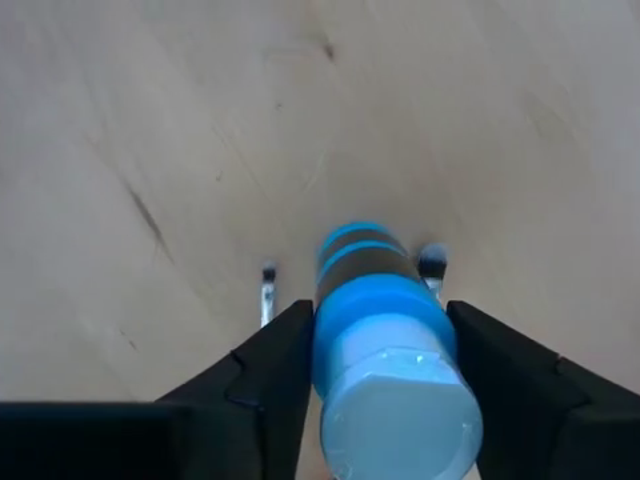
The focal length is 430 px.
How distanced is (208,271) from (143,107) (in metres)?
0.063

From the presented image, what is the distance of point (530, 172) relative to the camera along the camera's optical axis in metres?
0.157

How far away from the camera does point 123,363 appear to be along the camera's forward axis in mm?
177

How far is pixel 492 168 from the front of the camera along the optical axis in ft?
0.515

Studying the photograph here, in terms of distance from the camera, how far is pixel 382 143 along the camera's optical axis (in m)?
0.155

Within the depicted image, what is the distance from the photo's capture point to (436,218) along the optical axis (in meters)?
0.161

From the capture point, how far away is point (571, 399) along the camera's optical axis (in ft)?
0.192

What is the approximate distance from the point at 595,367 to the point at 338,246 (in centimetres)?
12.7

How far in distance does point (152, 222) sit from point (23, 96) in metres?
0.060

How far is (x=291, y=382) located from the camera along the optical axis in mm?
76

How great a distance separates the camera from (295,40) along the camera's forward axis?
0.486 ft

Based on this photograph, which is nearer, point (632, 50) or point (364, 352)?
point (364, 352)

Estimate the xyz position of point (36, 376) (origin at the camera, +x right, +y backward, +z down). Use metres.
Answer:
(-0.115, -0.178, 0.056)

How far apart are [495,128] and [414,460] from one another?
4.87 inches

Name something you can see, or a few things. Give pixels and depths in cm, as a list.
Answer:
- wooden worktop [510,120]: 15.3 cm

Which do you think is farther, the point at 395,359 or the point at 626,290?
the point at 626,290

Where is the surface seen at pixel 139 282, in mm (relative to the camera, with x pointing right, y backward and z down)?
(-69, -169, 16)

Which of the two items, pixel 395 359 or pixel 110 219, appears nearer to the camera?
pixel 395 359
